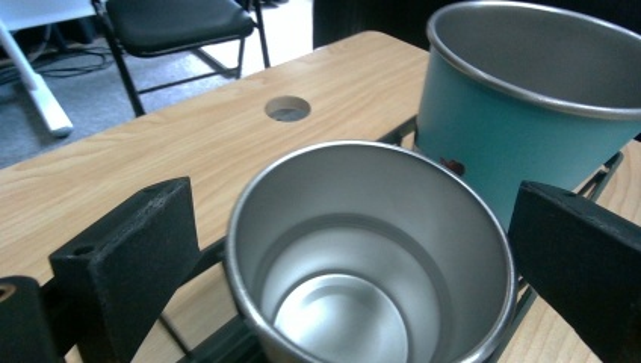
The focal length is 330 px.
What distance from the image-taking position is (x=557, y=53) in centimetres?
14.6

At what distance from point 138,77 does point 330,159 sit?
1.67 meters

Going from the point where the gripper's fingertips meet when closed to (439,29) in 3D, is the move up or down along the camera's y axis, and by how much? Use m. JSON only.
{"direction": "up", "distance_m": 0.070}

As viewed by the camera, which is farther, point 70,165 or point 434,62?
point 70,165

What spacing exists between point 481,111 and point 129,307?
10.8 cm

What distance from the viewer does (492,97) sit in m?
0.10

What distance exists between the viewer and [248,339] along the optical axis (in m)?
0.15

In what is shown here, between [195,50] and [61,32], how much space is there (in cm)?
60.9

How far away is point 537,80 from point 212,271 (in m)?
0.22

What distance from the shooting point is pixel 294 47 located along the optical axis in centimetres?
181.5

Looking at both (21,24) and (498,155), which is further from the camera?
(21,24)

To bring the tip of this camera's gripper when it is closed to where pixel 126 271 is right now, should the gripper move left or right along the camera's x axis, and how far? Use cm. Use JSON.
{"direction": "left", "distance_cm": 4.7}

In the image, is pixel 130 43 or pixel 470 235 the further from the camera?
pixel 130 43

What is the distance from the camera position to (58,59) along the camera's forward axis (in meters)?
1.59

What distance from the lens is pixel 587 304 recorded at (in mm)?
69

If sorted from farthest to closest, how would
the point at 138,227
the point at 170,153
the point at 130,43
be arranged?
1. the point at 130,43
2. the point at 170,153
3. the point at 138,227

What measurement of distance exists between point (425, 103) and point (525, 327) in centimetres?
17.0

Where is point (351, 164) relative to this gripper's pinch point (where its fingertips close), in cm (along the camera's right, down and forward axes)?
(0.2, -1.4, 1.2)

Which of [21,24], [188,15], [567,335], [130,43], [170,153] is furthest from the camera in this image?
[21,24]

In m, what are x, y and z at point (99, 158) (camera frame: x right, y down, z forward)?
(-0.197, -0.021, 0.290)

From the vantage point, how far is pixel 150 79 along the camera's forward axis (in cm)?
148.8

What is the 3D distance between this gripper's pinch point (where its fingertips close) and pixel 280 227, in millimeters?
30

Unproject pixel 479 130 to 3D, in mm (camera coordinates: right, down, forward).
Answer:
(53, -17, 109)

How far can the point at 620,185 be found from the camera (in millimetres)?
302

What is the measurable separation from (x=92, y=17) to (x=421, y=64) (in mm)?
1850

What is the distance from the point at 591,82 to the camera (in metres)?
0.14

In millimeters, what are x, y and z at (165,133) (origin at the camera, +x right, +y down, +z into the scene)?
(-151, -47, 318)
